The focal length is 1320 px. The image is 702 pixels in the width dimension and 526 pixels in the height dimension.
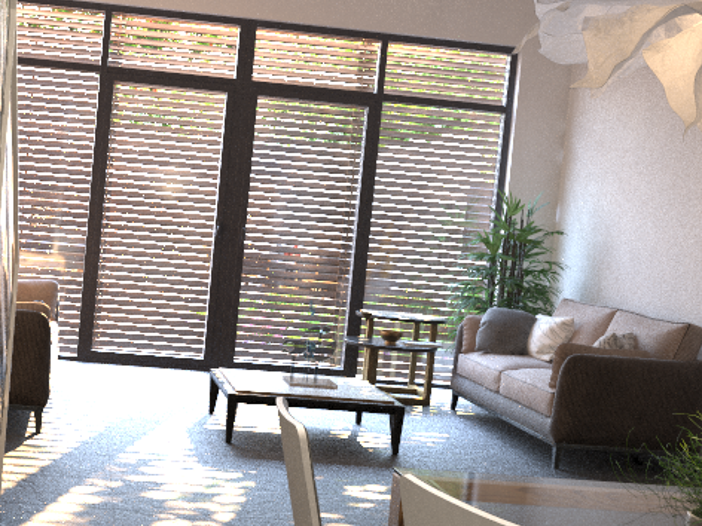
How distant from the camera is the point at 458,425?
9183 millimetres

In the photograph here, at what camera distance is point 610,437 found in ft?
25.8

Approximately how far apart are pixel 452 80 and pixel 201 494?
5.92 meters

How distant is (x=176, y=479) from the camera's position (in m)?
6.40

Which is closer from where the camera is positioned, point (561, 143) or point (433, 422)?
point (433, 422)

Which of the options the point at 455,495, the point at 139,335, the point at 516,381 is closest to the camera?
the point at 455,495

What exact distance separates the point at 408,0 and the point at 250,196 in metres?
2.06

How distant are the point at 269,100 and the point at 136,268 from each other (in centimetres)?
178

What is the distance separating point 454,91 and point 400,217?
45.3 inches

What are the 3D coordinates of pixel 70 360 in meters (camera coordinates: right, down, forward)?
(-2.29, 0.80, 10.62)

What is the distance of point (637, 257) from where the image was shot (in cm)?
960

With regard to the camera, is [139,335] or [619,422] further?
[139,335]

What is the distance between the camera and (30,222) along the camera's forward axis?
10568mm

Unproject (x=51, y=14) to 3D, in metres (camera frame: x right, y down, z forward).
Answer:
(-2.42, -2.01, 10.52)

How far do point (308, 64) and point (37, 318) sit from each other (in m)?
4.47

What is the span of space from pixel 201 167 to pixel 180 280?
3.12 ft

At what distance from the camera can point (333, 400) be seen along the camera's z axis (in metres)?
7.68

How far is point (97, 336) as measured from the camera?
35.2 feet

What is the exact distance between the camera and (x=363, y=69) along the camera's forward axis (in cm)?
1105

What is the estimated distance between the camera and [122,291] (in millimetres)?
10740

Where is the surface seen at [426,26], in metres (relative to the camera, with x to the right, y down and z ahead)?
(0.61, -1.94, 10.96)

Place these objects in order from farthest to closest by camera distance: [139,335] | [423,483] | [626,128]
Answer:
[139,335]
[626,128]
[423,483]

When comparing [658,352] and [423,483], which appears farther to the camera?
[658,352]
